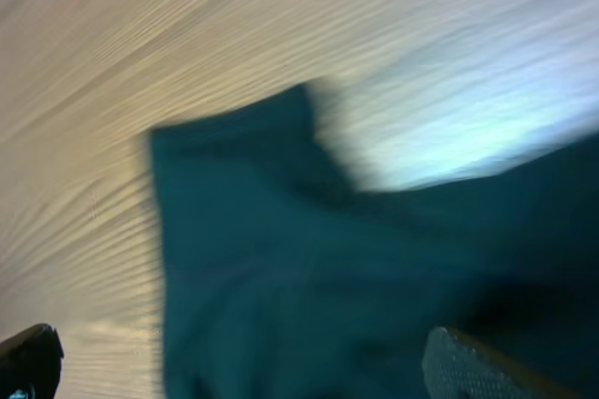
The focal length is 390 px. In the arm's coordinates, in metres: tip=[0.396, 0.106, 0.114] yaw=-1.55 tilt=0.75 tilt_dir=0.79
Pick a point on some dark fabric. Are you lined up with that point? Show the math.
Dark fabric: at (319, 271)
Where the gripper would land if lowered straight down: (376, 289)
Offset right in the picture ~ -0.031 m
Offset up in the picture ~ 0.008 m
Picture right, in the arm's axes = (cos(yaw), sin(yaw)) = (cos(-1.55), sin(-1.55)) = (0.021, -1.000)
Picture up, in the arm's axes = (-sin(yaw), cos(yaw)) = (1.000, 0.021)
Move = offset right * picture right + offset up * picture up = -0.031 * (0.021, -1.000) + 0.008 * (1.000, 0.021) = (0.007, 0.031) m
Target = tip + move = (0.396, 0.106) + (0.007, 0.031) = (0.403, 0.137) m
Length of the move = sqrt(0.007**2 + 0.031**2) = 0.032 m
Lined up (within 0.02 m)? 0.032 >= 0.02, so no
